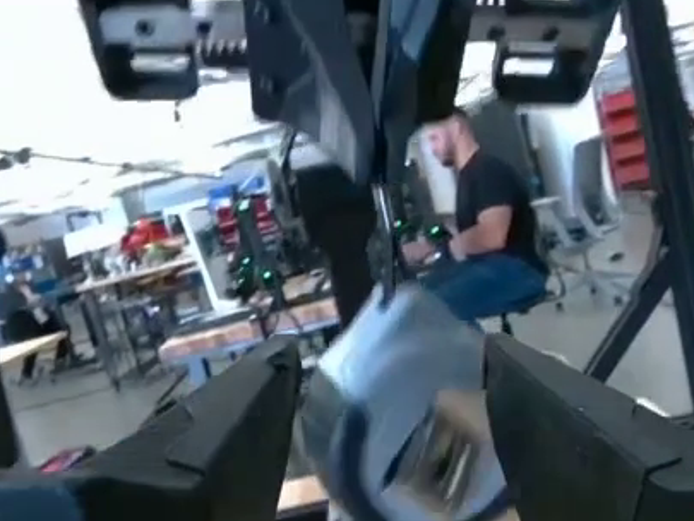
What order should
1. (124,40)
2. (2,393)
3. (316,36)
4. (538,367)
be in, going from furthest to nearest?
(2,393) → (124,40) → (316,36) → (538,367)

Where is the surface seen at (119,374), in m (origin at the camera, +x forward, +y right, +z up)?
(4.798, -1.981, -0.990)

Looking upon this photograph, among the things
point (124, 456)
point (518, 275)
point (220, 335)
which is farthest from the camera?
point (518, 275)

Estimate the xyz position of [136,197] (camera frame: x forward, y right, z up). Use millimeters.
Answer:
(4147, -1578, 468)

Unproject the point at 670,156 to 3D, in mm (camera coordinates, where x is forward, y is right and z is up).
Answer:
(566, 332, 106)

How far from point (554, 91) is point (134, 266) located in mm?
4756

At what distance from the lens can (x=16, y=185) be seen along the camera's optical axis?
4.137 metres

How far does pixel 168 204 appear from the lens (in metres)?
4.148

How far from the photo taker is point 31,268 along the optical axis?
4.522 metres

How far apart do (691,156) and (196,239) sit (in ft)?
6.974

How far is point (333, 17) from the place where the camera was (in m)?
0.159

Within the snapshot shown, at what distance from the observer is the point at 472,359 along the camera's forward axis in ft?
0.513

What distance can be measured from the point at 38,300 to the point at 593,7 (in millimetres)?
5089

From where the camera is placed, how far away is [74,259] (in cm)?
456.7

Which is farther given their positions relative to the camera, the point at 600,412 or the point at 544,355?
the point at 544,355

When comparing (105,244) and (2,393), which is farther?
(105,244)

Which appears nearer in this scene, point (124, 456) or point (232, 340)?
point (124, 456)

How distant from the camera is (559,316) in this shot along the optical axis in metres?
3.429

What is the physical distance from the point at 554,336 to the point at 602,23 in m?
3.189

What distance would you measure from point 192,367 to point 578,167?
2.906 metres

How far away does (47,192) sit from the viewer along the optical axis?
163.79 inches

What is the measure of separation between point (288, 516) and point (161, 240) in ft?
13.741

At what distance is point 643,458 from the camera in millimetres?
61
